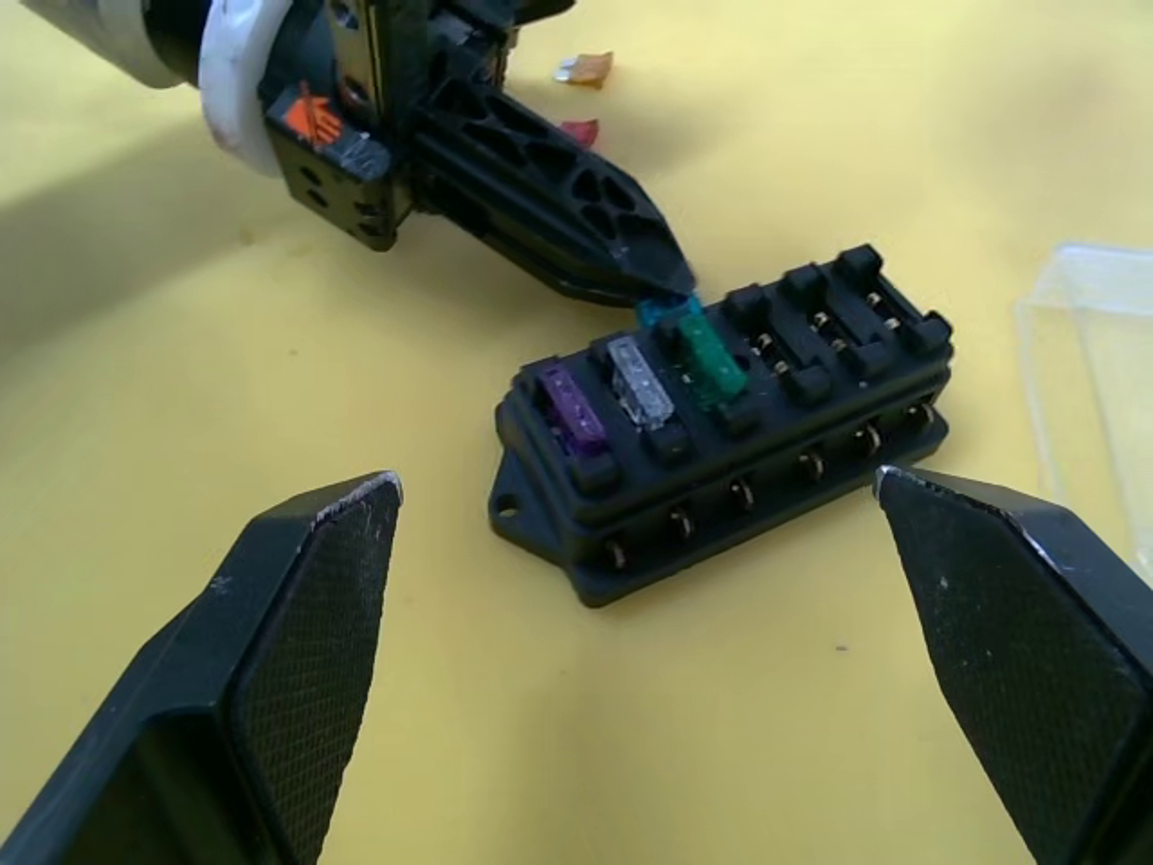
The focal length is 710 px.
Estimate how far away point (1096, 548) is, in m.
0.069
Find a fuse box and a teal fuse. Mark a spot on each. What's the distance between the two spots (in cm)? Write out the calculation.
Fuse box: pixel (674, 440), depth ≈ 13.7 cm
Teal fuse: pixel (717, 379), depth ≈ 14.3 cm
Offset in the image plane ≈ 1.5 cm
Depth offset = 14.3 − 13.7 = 0.6 cm
Distance = √(offset in the image plane² + depth offset²) = √(1.5² + 0.6²) = 1.6 cm
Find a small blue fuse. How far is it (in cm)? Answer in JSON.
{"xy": [645, 404], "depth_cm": 14.1}
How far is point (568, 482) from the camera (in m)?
0.136
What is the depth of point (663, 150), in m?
0.223
